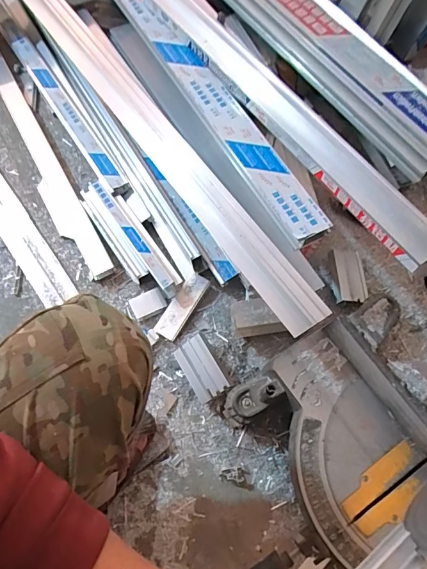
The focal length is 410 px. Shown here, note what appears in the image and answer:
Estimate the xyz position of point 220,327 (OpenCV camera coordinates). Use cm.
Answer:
(1.4, 8.4, 79.6)

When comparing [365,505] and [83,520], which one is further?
[365,505]

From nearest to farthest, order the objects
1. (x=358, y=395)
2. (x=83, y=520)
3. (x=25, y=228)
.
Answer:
(x=83, y=520) < (x=358, y=395) < (x=25, y=228)

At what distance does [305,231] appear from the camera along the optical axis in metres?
0.619

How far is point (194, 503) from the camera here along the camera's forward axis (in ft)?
2.210

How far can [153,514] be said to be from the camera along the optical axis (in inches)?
26.10

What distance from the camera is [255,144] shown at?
698 mm

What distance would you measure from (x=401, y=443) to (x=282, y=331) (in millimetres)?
274

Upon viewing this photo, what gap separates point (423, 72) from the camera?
981 millimetres

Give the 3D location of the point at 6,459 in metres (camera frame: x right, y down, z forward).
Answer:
(-0.153, 0.130, 0.294)

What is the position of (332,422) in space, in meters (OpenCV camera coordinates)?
(0.176, 0.204, 0.599)

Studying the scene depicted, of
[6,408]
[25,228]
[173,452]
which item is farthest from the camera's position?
[25,228]

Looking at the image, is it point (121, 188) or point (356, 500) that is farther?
point (121, 188)

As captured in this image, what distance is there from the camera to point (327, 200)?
89.4 cm

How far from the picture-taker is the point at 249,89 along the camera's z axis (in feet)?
2.569

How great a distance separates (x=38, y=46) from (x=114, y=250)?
54.8 cm

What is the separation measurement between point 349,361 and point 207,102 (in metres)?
0.492

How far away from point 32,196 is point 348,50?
26.53 inches

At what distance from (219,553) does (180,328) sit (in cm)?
38.9

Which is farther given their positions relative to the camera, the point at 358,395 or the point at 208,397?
the point at 208,397

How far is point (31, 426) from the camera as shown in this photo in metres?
0.325

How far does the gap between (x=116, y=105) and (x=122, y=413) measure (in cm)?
98.8

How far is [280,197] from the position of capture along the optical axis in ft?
2.120
